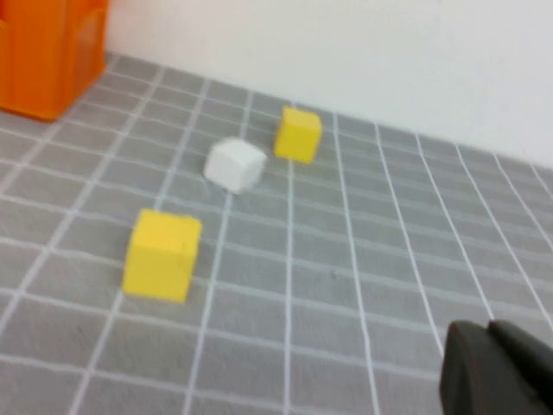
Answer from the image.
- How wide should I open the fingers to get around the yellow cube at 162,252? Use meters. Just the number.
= 0.035
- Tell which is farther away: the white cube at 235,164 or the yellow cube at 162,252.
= white cube
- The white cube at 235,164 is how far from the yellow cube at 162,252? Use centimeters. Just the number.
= 13.5
